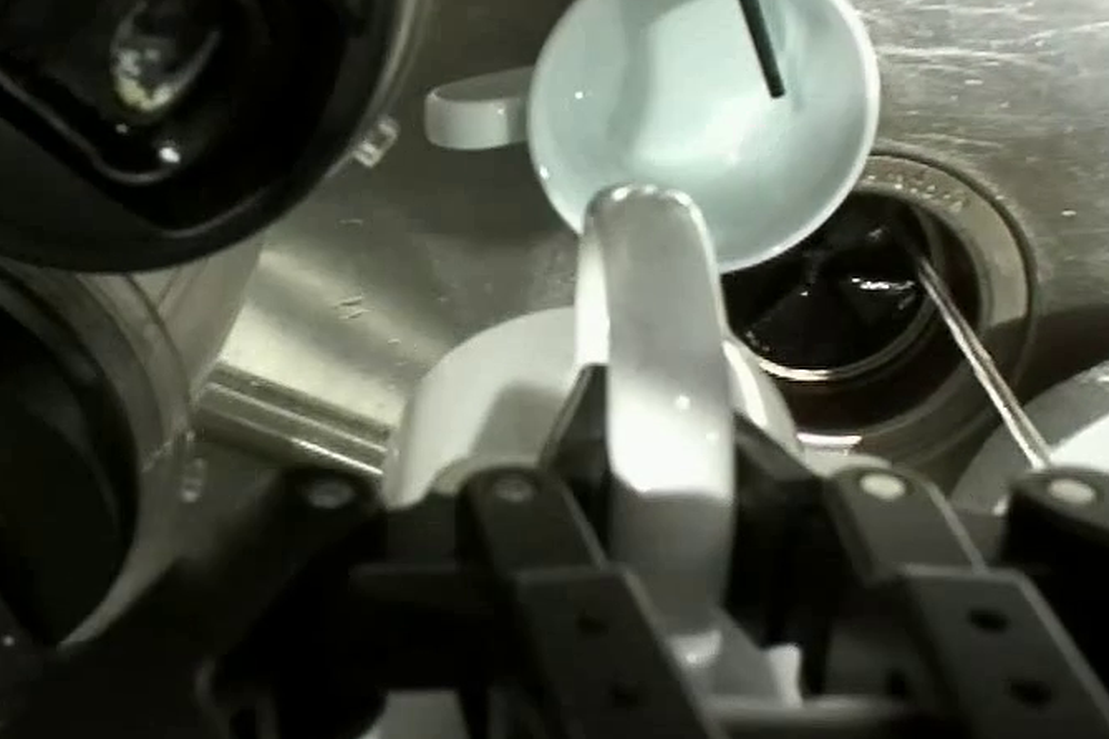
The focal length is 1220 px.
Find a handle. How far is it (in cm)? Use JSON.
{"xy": [476, 105], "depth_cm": 32.6}
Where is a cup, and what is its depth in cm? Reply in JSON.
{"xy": [639, 105], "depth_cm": 36.9}
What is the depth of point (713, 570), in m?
0.140
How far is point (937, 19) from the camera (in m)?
0.362
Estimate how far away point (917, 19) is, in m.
0.362
